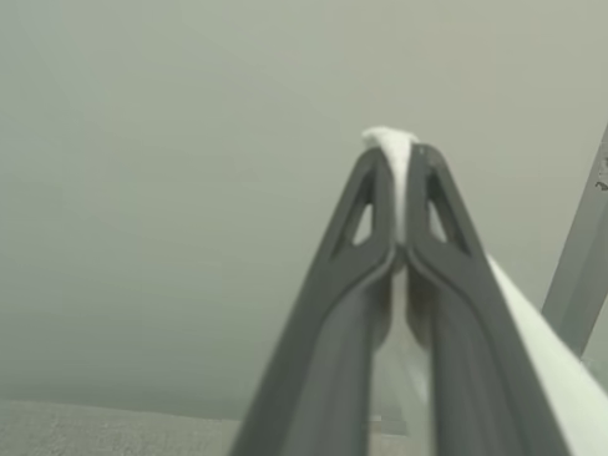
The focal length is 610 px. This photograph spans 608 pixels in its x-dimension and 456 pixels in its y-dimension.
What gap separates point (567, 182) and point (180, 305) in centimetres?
44.7

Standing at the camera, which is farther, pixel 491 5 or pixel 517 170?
pixel 517 170

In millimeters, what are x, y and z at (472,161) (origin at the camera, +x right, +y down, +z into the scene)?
(176, -69, 617)

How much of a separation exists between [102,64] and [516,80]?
0.40 meters

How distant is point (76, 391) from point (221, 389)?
16.3 cm

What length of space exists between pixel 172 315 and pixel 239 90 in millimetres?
278

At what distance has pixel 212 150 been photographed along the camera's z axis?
62.4cm

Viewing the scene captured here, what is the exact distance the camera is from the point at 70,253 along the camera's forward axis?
69.1 cm

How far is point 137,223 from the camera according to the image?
0.67 meters

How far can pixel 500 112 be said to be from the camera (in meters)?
0.59

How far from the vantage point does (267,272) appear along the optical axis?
69.2cm

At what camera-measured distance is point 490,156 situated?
0.61m

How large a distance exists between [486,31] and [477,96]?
0.07 meters

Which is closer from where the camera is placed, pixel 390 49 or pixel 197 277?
pixel 390 49

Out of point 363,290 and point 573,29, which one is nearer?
point 363,290

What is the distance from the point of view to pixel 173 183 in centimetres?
64.4

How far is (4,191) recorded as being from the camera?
659 mm

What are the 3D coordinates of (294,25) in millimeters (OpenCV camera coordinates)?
(-10, -191, 557)

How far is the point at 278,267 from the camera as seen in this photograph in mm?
688

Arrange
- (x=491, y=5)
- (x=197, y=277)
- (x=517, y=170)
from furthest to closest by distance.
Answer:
(x=197, y=277) > (x=517, y=170) > (x=491, y=5)

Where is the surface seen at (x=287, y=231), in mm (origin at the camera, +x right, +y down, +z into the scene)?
(-17, 2, 666)

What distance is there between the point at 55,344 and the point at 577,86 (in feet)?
2.11

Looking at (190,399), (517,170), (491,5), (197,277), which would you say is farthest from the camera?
(190,399)
